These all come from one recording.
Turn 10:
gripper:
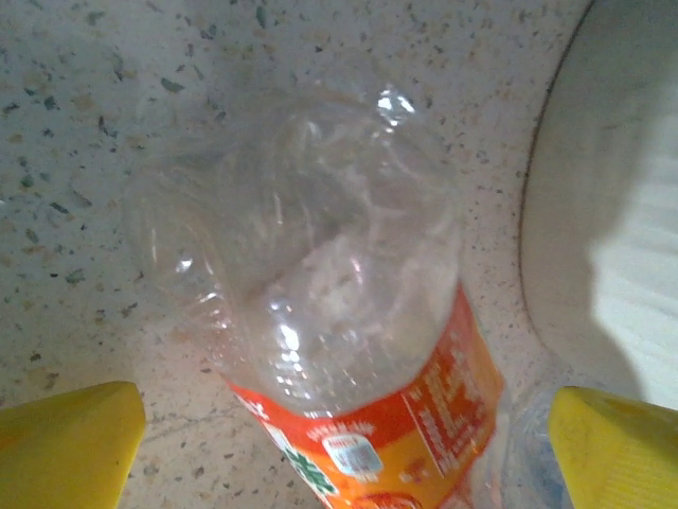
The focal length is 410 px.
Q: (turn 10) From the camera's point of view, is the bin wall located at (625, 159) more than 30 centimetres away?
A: no
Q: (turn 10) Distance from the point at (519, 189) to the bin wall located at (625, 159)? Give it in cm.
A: 3.8 centimetres
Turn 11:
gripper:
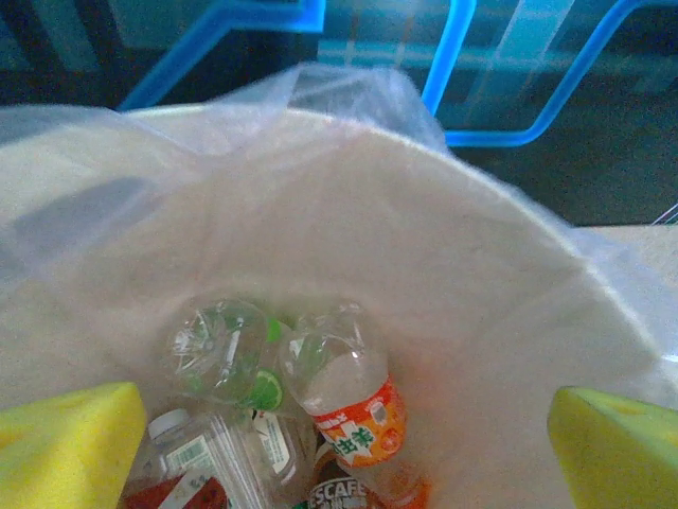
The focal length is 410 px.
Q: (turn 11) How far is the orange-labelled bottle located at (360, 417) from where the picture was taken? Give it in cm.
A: 23.0 centimetres
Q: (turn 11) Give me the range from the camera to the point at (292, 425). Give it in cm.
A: 31.2 centimetres
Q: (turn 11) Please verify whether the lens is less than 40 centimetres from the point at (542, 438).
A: yes
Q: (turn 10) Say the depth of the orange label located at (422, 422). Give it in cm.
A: 7.3 centimetres
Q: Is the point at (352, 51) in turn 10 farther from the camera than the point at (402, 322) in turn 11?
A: no
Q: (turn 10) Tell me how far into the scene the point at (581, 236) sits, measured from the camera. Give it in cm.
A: 14.3 centimetres
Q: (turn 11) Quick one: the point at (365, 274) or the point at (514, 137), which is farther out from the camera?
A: the point at (514, 137)
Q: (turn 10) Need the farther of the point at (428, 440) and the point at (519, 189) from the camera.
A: the point at (519, 189)
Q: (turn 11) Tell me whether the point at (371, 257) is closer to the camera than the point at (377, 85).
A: no
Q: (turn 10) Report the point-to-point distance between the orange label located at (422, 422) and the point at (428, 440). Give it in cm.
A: 0.5 centimetres
